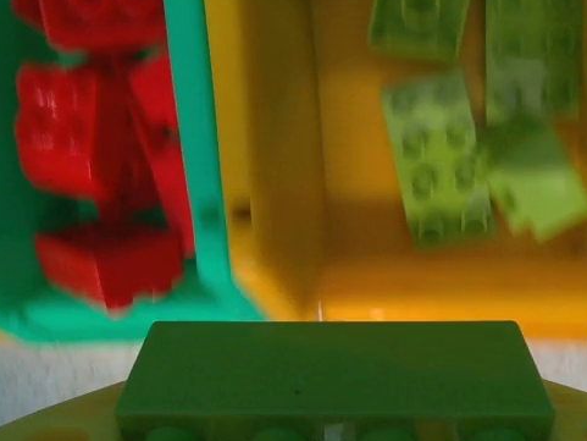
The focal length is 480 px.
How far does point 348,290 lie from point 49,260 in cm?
12.2

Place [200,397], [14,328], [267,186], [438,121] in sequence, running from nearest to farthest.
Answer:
[200,397]
[267,186]
[438,121]
[14,328]

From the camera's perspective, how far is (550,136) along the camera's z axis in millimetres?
152

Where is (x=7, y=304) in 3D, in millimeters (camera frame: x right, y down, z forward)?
(-113, 33, 197)

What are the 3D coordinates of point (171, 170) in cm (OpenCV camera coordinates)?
(-4.5, -1.9, 18.2)

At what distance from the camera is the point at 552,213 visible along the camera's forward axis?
0.15 meters

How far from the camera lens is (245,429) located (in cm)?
7.1

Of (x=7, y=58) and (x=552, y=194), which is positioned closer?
(x=552, y=194)

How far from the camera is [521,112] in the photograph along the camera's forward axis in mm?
164

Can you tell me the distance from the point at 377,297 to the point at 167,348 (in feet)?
0.30

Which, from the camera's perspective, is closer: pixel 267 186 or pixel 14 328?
pixel 267 186

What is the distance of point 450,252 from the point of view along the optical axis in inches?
7.39

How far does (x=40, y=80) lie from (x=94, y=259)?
7.0 cm

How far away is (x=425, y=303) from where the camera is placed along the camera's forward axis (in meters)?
0.15

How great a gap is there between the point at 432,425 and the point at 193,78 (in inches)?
4.01

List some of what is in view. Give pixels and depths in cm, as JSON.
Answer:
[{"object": "orange-yellow bin", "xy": [267, 231], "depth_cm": 13.2}, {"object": "green bin", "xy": [181, 110], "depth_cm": 13.1}, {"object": "green brick", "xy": [333, 384], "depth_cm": 7.3}]

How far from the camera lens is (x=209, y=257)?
5.26 inches

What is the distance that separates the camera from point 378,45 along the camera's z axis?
171 mm
